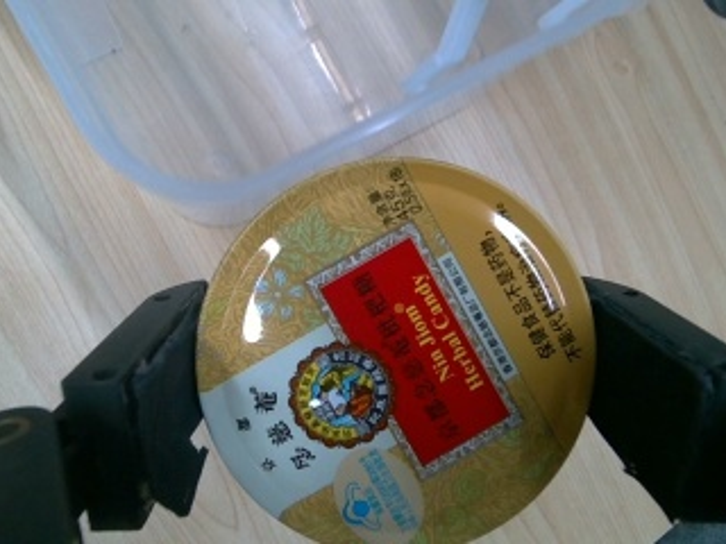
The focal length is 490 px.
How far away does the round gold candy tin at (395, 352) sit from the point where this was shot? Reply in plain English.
Around 8.1 cm.

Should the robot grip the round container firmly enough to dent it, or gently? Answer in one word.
Gently

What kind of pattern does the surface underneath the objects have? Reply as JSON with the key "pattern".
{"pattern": "wood grain"}

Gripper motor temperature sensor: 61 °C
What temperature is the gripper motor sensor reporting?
The gripper motor sensor reports 61 °C.

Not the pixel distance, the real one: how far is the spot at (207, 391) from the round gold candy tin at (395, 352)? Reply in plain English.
Close to 3.2 cm.

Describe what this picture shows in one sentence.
A black gripper holds a round gold Nin Jiom Herbal Candy tin above a pale wood-grain surface, next to a clear plastic container.

